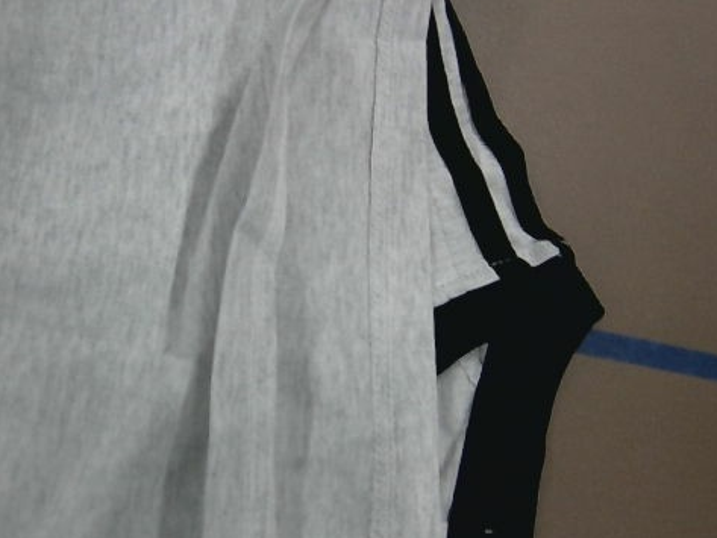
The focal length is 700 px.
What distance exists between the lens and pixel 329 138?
0.237 m

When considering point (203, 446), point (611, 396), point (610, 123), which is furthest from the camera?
point (610, 123)

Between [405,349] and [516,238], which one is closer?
[405,349]

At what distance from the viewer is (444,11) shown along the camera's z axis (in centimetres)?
27.0

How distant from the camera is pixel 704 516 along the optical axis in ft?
0.804

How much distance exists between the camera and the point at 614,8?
11.79 inches

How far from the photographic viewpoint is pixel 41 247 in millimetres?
199

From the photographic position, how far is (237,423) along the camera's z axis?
201mm

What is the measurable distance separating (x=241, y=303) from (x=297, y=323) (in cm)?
2.0

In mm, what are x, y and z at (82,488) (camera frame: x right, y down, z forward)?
(-74, 59, 186)

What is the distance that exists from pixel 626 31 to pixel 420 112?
10.9cm

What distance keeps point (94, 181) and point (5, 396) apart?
6.8cm

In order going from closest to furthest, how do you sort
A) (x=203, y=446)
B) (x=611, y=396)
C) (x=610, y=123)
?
1. (x=203, y=446)
2. (x=611, y=396)
3. (x=610, y=123)

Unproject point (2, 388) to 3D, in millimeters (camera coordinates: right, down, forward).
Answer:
(-97, 33, 185)

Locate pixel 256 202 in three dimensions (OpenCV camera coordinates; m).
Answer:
(-0.032, -0.021, 0.218)

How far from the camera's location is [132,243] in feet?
0.681

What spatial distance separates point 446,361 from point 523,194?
0.071 metres

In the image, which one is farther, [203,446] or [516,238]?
[516,238]

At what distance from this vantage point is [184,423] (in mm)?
198

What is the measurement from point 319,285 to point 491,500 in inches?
3.38

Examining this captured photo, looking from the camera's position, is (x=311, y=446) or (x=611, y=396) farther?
(x=611, y=396)

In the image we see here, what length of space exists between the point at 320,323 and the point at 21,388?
0.289 ft

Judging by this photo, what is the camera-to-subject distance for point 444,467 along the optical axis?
0.724 feet
